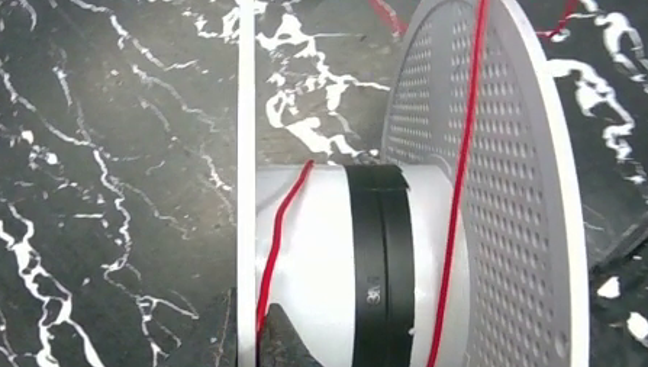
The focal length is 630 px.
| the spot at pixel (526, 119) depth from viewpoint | 6 inches |
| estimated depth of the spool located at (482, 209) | 7 inches |
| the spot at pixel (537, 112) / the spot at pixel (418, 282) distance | 2 inches |
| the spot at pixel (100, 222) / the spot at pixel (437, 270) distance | 11 inches |
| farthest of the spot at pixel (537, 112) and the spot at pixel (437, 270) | the spot at pixel (437, 270) |
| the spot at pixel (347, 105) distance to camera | 16 inches |
